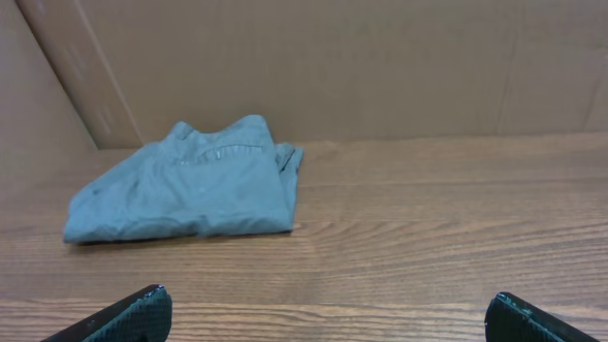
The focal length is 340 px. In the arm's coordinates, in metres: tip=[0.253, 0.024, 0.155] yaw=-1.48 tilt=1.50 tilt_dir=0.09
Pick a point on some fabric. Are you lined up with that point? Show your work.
Fabric: at (204, 184)
Spot straight below the gripper: below the picture
Gap right in the picture ≈ -0.173 m
Gap up in the picture ≈ 0.315 m
Picture right, in the arm's axes = (cos(yaw), sin(yaw)) = (cos(-1.48), sin(-1.48)) = (0.091, -0.996)
Picture up, in the arm's axes = (-sin(yaw), cos(yaw)) = (0.996, 0.091)
Move = gap right × picture right + gap up × picture up = -0.173 × (0.091, -0.996) + 0.315 × (0.996, 0.091) = (0.298, 0.201) m
Target = tip + move = (0.253, 0.024) + (0.298, 0.201) = (0.551, 0.225) m
Distance to move = √(0.298² + 0.201²) = 0.359 m
Lined up (within 0.02 m)? 0.359 ≥ 0.02, so no
